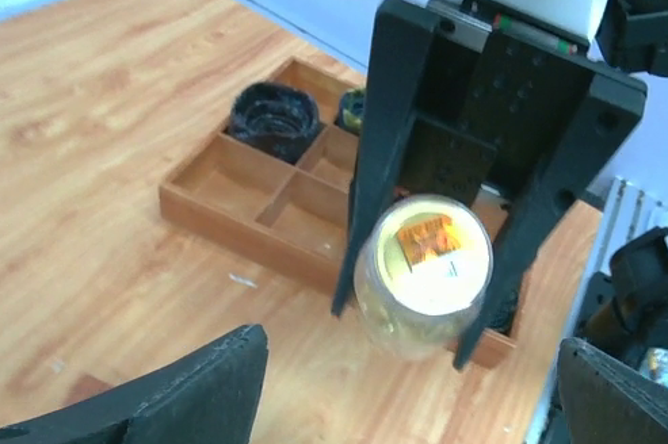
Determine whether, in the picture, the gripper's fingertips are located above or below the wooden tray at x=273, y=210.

Below.

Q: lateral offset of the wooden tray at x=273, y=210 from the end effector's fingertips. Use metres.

Left 0.138m.

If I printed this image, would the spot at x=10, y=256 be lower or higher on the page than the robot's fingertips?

Higher.

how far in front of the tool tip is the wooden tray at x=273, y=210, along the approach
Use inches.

About 11.3in.

